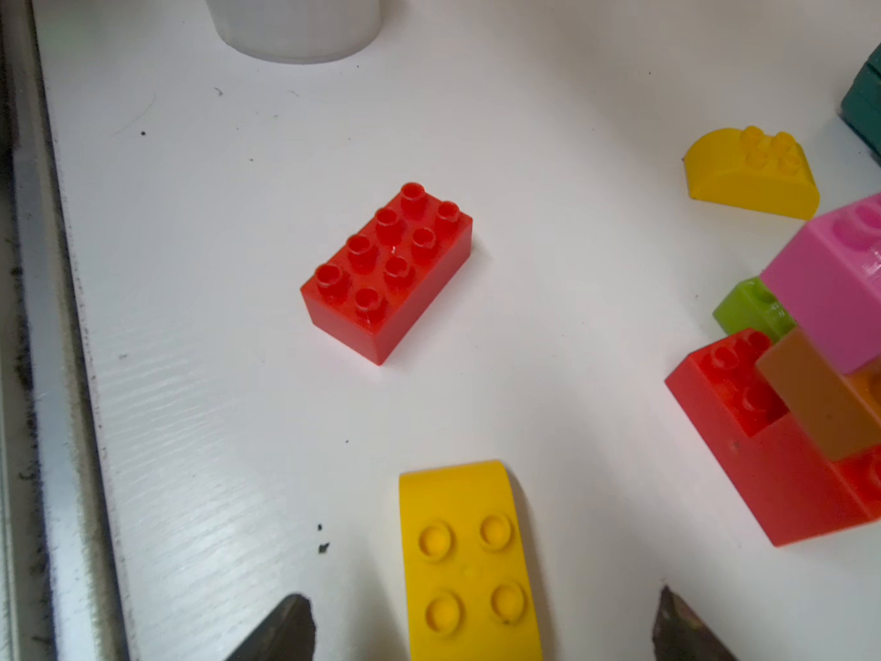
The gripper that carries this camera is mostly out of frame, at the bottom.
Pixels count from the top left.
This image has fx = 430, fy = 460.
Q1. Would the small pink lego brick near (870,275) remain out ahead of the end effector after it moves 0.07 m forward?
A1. no

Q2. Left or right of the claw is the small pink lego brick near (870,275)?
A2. right

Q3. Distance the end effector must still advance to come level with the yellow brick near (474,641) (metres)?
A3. approximately 0.006 m

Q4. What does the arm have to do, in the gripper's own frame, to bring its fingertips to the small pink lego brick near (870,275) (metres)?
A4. right by 0.085 m / up by 0.064 m / forward by 0.033 m

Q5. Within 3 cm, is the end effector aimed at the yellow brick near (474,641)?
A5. yes

